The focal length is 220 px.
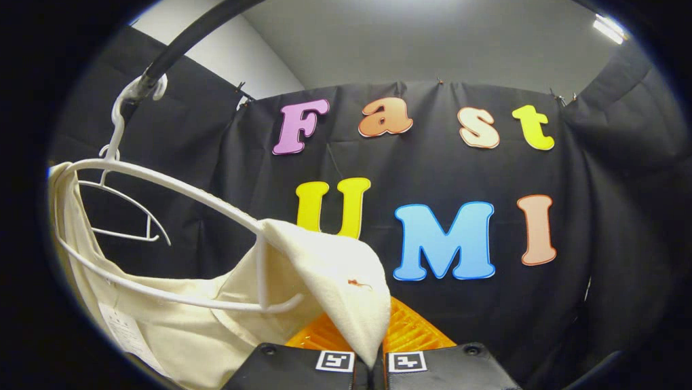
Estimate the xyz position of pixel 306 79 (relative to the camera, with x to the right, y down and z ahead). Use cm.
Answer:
(-51.8, -155.5, 222.3)

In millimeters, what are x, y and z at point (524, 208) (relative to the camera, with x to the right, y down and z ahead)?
(608, 50, 551)

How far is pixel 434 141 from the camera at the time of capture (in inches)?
29.06

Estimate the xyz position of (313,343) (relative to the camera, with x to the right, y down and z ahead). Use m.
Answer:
(-0.018, 0.079, 0.079)

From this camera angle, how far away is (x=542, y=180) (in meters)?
0.549

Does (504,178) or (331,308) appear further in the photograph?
(504,178)

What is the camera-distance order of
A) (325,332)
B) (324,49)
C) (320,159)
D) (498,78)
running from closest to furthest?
1. (325,332)
2. (320,159)
3. (498,78)
4. (324,49)

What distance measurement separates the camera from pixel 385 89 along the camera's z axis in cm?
90.3

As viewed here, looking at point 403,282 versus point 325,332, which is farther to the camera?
point 403,282

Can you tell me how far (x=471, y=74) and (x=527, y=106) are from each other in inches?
48.83

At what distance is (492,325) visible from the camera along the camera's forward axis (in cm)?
47.6

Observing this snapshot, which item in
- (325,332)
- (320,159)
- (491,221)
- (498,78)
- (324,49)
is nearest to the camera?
(325,332)

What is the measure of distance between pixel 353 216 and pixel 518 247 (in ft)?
1.925

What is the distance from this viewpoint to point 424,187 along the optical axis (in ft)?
2.273

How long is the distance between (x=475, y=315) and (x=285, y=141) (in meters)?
1.098

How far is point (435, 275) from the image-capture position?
23.32 inches

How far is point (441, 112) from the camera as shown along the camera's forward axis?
2.543ft

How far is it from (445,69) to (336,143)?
1.624 metres

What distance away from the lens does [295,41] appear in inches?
63.27

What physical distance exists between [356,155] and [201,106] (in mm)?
1067

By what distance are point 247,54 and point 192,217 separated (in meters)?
1.819

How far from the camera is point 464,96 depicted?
77.4 centimetres

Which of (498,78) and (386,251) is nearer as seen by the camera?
(386,251)
